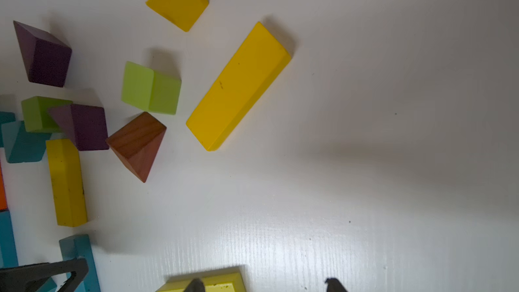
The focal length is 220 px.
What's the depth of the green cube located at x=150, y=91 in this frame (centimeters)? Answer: 16.8 cm.
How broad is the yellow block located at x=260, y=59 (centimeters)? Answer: 3.2 cm.
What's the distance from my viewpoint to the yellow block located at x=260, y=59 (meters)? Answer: 0.151 m.
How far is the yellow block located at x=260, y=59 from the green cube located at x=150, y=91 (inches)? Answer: 3.4 in.
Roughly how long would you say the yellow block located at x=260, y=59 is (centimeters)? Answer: 8.7 cm.
